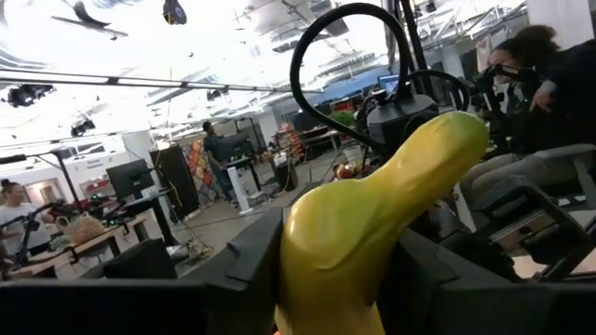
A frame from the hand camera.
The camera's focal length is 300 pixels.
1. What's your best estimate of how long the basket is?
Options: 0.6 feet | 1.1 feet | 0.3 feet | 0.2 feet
1.1 feet
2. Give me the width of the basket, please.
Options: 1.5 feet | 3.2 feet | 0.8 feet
0.8 feet
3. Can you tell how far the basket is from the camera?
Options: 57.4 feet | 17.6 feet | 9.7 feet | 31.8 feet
9.7 feet
